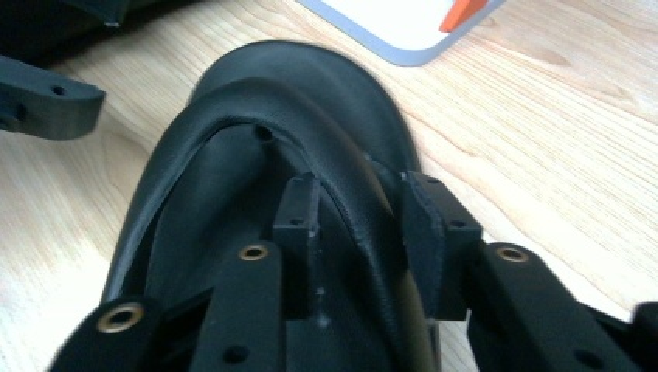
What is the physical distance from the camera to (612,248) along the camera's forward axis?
0.492 feet

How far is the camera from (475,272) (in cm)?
7.0

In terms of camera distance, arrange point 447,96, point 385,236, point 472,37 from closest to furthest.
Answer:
1. point 385,236
2. point 447,96
3. point 472,37

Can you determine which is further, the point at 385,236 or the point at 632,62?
the point at 632,62

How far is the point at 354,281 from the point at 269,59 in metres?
0.143

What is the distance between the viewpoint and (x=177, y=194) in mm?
116

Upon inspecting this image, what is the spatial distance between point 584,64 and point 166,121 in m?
0.247

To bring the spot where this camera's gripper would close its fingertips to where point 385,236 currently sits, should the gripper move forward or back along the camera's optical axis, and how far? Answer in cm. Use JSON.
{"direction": "back", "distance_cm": 2.0}

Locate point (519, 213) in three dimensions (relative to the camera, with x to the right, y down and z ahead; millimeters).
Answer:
(90, 13, 158)

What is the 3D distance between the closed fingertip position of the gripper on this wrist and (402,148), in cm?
6.5

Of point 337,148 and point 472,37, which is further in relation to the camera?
point 472,37

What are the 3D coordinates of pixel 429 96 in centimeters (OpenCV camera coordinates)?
(5.7, -5.0, 19.1)

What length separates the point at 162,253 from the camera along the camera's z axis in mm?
114

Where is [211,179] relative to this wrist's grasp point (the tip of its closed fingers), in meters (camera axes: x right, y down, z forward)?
(-0.052, -0.009, 0.013)

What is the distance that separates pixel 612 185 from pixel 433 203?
0.461 feet

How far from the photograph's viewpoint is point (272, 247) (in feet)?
0.238

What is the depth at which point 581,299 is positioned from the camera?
0.140 meters

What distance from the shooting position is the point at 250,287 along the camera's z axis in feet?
0.201

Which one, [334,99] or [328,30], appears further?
[328,30]

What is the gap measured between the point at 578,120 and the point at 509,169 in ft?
0.182

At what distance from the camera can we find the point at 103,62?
0.674 feet

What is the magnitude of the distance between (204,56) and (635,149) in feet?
0.807

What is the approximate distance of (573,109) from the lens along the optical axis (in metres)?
0.187

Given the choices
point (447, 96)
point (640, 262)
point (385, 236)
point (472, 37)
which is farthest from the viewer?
point (472, 37)

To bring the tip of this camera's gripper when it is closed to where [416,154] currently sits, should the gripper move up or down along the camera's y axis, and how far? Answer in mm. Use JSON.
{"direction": "up", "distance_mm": 22}

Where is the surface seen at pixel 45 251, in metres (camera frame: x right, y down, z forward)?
(-0.127, 0.030, 0.150)

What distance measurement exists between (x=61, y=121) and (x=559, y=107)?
0.752 ft
